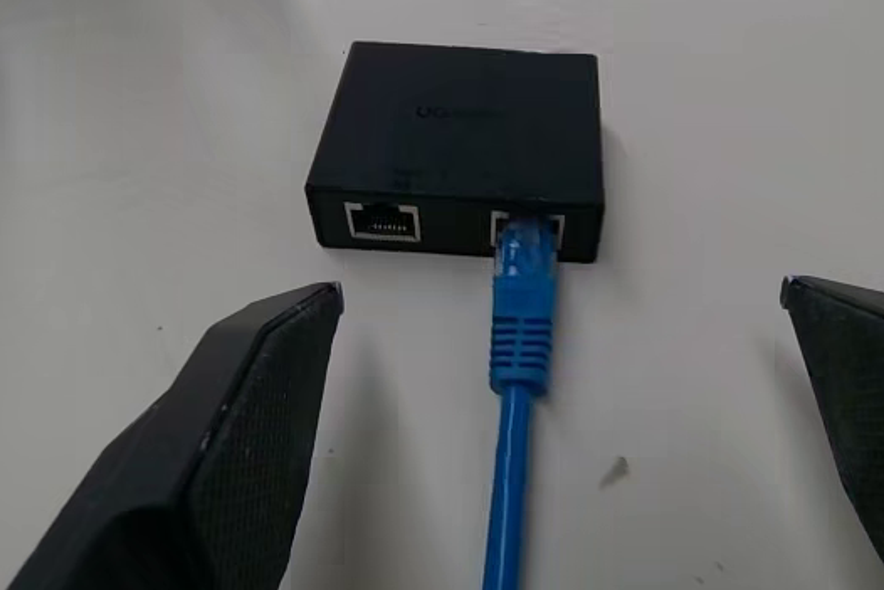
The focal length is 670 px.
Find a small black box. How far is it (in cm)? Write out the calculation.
Location: (447, 140)
Edge pixels: (320, 143), (601, 159)
Span in pixels = √((601 - 320)² + (159 - 143)²) = 281 px
True span ≈ 5.4 cm
Depth = focal length · true span / span in pixels = 670 · 5.4 / 281 = 12.9 cm
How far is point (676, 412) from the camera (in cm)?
11.6
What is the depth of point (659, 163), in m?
0.153
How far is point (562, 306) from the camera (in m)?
0.129
